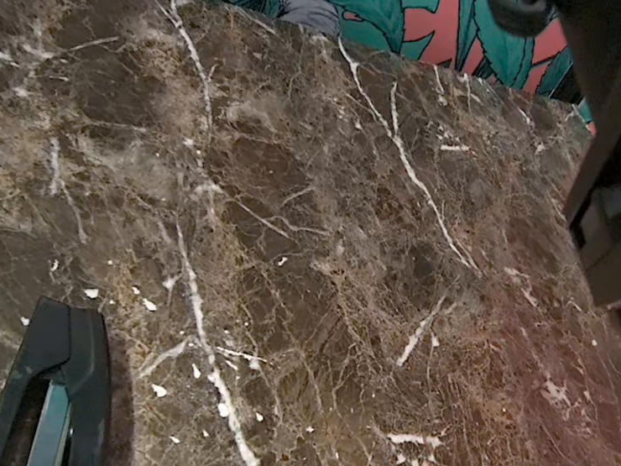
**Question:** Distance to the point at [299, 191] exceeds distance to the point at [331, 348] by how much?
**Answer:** around 88 mm

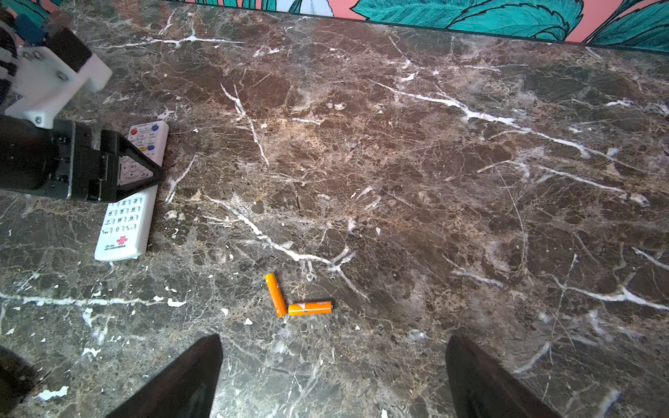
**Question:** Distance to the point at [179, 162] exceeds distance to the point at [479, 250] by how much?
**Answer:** around 76 mm

